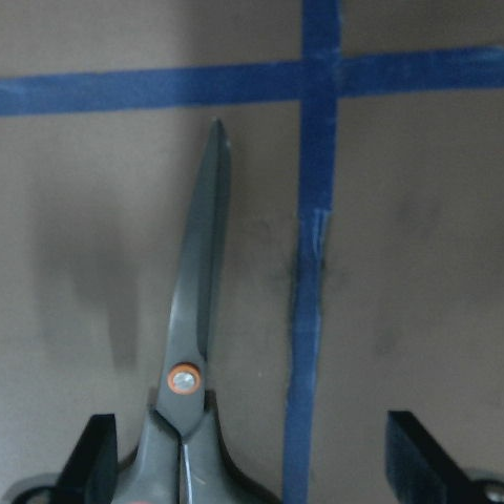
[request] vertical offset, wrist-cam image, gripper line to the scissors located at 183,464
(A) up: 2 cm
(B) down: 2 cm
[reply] (B)
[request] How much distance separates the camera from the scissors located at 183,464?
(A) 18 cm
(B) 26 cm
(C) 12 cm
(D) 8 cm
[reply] (A)
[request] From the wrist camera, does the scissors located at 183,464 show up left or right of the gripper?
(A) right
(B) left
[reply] (B)
